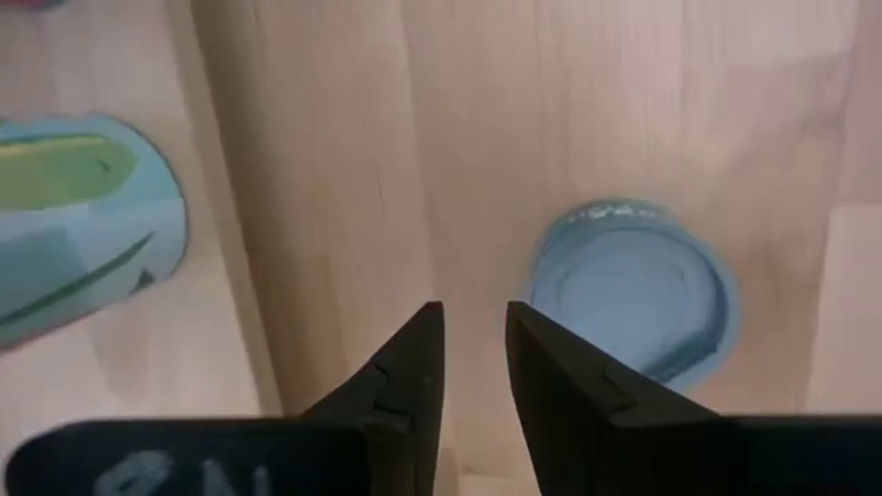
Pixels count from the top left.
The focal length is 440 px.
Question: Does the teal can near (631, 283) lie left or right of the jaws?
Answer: Right

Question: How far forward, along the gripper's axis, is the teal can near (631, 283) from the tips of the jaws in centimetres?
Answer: 3.4 cm

